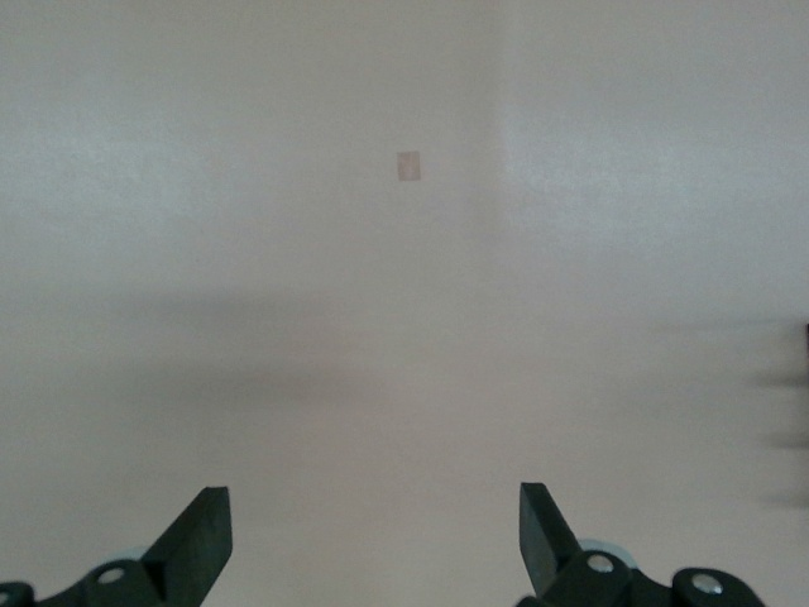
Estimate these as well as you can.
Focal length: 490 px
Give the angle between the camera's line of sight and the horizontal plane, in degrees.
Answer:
82
